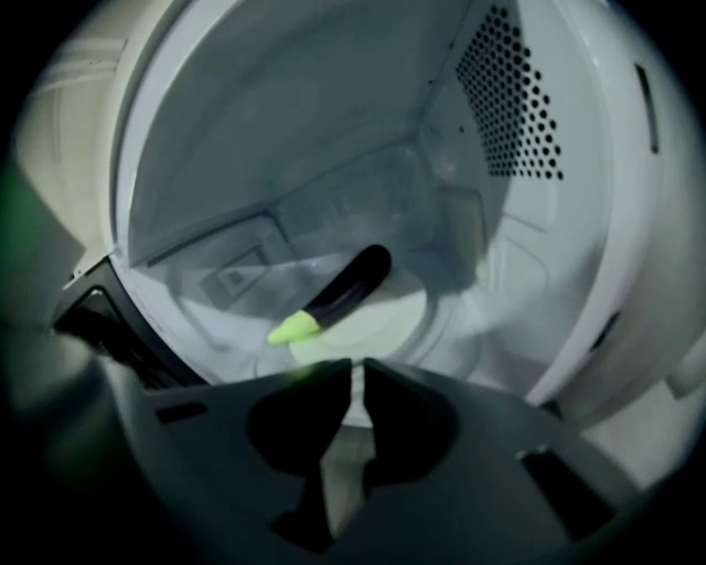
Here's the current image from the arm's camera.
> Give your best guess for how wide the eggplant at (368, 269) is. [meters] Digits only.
0.035
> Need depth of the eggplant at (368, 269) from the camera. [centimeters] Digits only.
17.9
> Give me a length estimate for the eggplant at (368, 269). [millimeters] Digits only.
144
